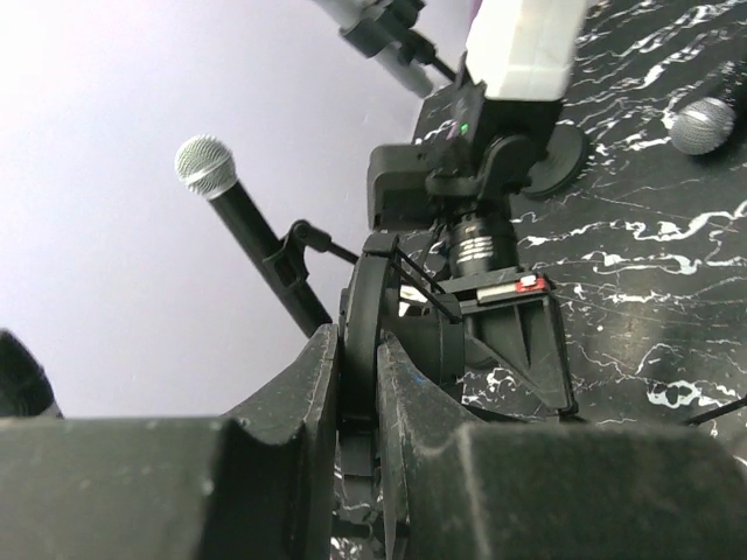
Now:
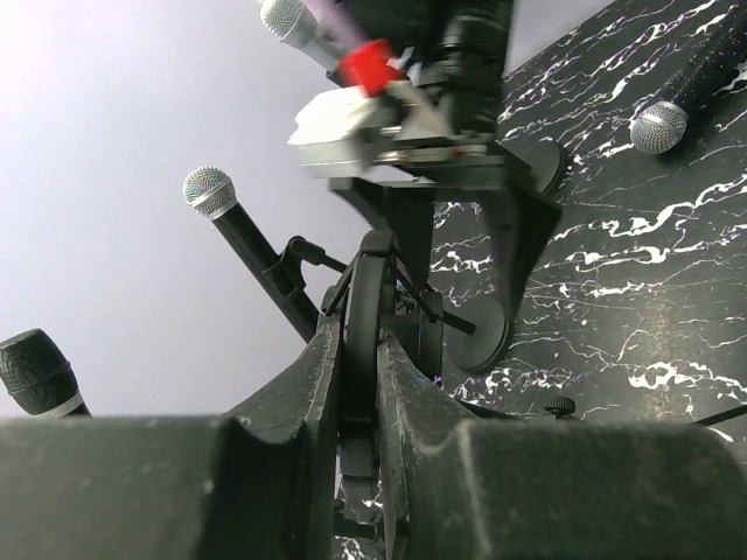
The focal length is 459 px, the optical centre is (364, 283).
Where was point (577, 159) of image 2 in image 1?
[600, 149]
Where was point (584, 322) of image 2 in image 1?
[600, 328]
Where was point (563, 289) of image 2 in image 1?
[578, 290]
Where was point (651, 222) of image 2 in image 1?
[682, 229]
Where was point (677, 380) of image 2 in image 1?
[701, 402]
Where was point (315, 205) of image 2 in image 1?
[308, 173]
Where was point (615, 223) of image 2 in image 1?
[641, 225]
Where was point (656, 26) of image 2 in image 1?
[701, 7]
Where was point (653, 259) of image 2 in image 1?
[681, 269]
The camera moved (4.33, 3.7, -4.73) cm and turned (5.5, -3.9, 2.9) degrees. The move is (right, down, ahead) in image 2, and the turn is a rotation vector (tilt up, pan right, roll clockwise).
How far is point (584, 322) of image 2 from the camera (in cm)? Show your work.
In image 1: (600, 328)
Lens distortion: small
With the camera's turn undone = (600, 328) rotated by (-5.5, 3.9, -2.9) degrees = (648, 362)
Disparity in x = 648 - 584 = 64 px
Pixels from centre = 648 - 364 = 284 px
Depth = (focal length · move right - pixels from centre · move ahead) / disparity = (459 · 4.33 - 284 · (-4.73)) / 64 = (1987.47 - (-1343.32)) / 64 = 3330.79 / 64 = 52.0 cm
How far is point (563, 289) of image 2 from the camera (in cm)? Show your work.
In image 1: (578, 290)
Lens distortion: small
With the camera's turn undone = (578, 290) rotated by (-5.5, 3.9, -2.9) degrees = (620, 323)
Disparity in x = 620 - 563 = 57 px
Pixels from centre = 620 - 364 = 256 px
Depth = (focal length · move right - pixels from centre · move ahead) / disparity = (459 · 4.33 - 256 · (-4.73)) / 57 = (1987.47 - (-1210.88)) / 57 = 3198.35 / 57 = 56.1 cm
